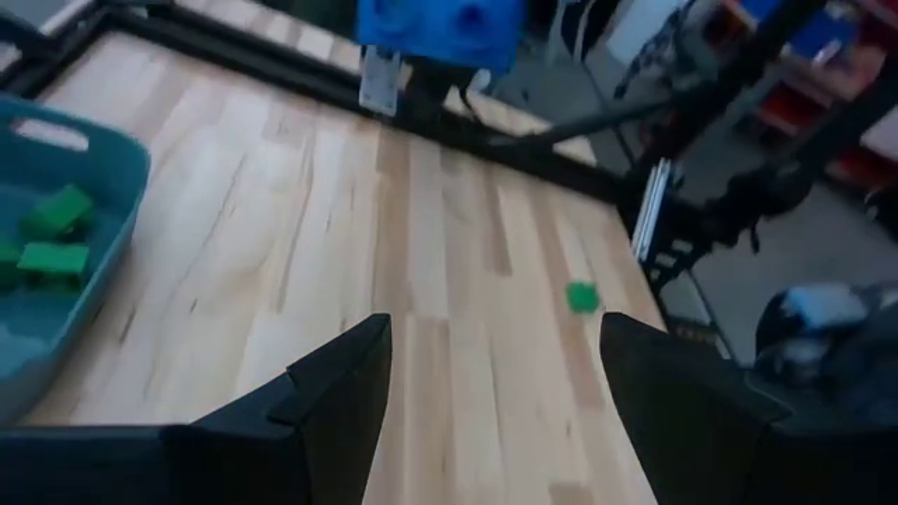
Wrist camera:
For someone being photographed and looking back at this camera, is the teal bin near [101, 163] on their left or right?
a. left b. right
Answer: b
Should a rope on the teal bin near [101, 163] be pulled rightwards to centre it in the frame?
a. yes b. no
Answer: a
